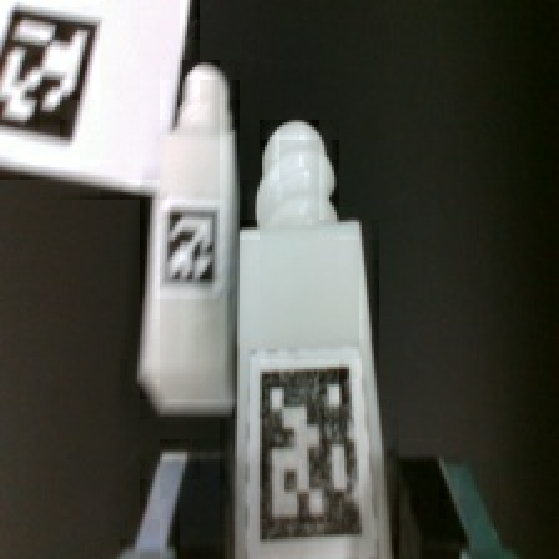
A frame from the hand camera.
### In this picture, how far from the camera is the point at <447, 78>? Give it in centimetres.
20.3 centimetres

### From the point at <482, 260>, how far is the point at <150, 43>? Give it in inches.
6.7 inches

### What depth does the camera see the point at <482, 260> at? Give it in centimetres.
17.7 centimetres

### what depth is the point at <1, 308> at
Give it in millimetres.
163 millimetres

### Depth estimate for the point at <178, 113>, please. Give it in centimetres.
19.2 centimetres

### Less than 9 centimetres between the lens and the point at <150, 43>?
No

